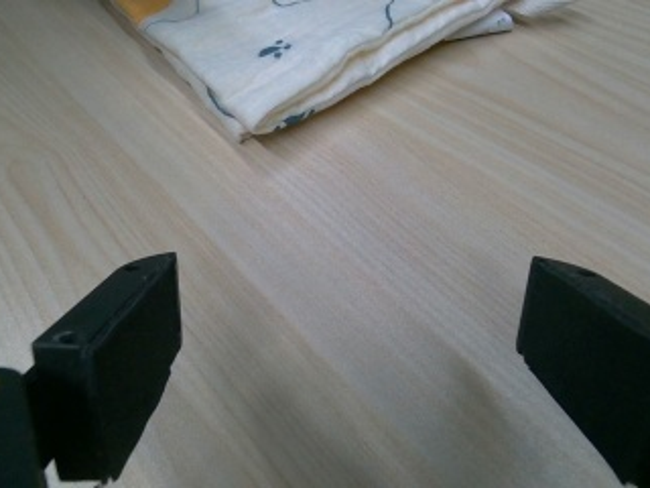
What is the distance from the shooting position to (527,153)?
158 millimetres

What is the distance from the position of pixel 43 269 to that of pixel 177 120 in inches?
2.95

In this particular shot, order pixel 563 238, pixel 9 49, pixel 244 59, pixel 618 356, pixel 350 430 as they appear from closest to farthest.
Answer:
pixel 618 356
pixel 350 430
pixel 563 238
pixel 244 59
pixel 9 49

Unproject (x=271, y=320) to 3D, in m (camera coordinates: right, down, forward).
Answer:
(-0.016, 0.022, 0.129)

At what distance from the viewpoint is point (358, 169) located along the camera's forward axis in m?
0.157

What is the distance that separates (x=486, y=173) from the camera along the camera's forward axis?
0.505ft

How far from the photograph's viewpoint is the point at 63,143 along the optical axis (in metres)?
0.171

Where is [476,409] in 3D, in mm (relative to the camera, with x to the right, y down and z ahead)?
(38, 42, 114)

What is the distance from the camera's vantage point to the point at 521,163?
0.156 metres

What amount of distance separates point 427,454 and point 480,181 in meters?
0.089

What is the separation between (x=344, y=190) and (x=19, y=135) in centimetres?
13.6

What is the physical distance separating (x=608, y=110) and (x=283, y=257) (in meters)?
0.133

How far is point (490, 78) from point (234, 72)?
0.102m

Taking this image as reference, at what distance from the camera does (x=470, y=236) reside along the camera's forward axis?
0.141m

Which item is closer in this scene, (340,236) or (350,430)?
(350,430)

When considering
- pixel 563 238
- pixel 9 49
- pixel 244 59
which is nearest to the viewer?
pixel 563 238

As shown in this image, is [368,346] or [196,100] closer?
[368,346]

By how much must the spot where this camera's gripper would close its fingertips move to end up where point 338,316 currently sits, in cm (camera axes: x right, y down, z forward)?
(0.0, 1.4, 1.6)

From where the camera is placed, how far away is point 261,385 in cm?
11.9

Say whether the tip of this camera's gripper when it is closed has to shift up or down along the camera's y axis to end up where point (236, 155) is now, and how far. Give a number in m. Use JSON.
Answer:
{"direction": "up", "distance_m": 0.039}

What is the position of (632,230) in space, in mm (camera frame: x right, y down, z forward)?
(95, -4, 140)

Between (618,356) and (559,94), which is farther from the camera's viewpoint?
(559,94)

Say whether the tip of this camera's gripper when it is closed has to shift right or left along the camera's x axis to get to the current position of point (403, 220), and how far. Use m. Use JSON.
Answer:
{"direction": "right", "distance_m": 0.021}

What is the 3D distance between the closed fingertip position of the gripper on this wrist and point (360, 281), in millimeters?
23

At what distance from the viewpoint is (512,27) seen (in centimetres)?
19.5

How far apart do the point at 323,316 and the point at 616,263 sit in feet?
0.289

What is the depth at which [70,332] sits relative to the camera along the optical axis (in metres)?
0.062
